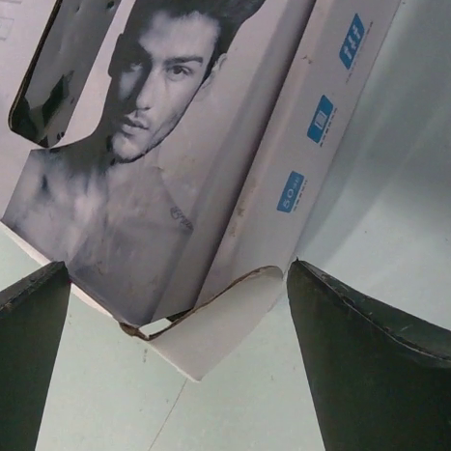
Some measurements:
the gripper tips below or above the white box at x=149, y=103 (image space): Below.
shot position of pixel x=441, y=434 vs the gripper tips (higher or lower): Lower.
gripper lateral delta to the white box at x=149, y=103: Left 0.01 meters.
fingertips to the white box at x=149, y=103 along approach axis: 0.04 meters.
